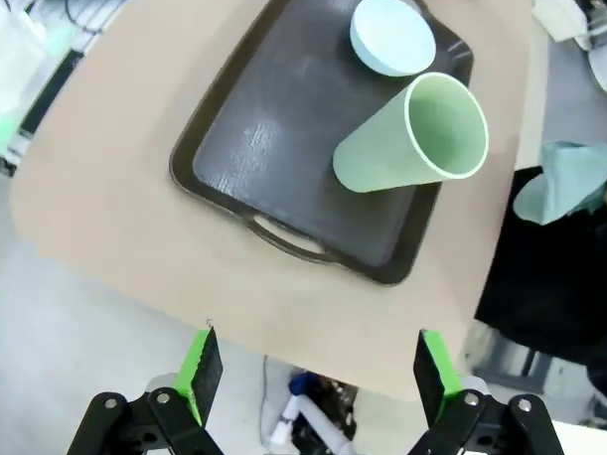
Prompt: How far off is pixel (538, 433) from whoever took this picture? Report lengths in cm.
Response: roughly 6.8cm

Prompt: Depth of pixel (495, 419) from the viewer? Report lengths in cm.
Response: roughly 8.3cm

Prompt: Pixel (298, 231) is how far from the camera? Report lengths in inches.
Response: roughly 15.0in

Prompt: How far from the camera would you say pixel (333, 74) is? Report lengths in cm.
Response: roughly 41.1cm

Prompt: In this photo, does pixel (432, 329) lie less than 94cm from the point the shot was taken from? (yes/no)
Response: yes

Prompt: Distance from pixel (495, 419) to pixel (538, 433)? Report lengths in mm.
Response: roughly 16mm

